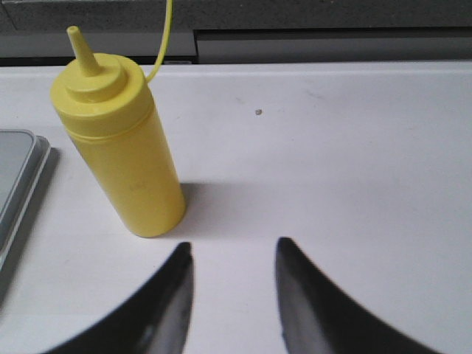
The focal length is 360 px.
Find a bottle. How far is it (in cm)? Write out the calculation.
Location: (102, 99)
Opposite edges: (78, 150), (156, 109)
Size in pixels = sqrt((156 - 78)**2 + (150 - 109)**2) = 88 px
True size ~ 5.8 cm
Depth = focal length * true size / size in pixels = 360 * 5.8 / 88 = 23.7 cm
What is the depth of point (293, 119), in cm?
43.2
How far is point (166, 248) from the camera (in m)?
0.338
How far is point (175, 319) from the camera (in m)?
0.082
